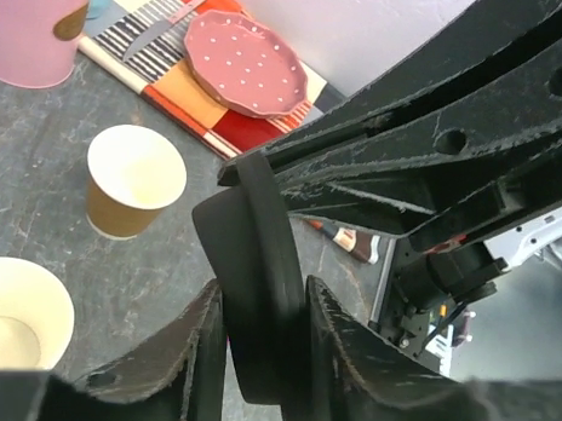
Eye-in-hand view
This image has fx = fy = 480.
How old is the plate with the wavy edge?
The photo can't show how old the plate is, so I can't tell.
quick q: the spot near (254, 238) under 90 millimetres from the cam? (yes/no)
No
Measure the straight-line distance from the spot near (254, 238) to point (463, 260). (in millimeters) No need to be exact.
Approx. 449 millimetres
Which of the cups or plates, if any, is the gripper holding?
The gripper isn't holding any of the cups or plates.
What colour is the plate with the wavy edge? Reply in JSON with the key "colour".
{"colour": "pink"}
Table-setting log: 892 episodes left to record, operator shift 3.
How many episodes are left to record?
There are 892 episodes left to record.
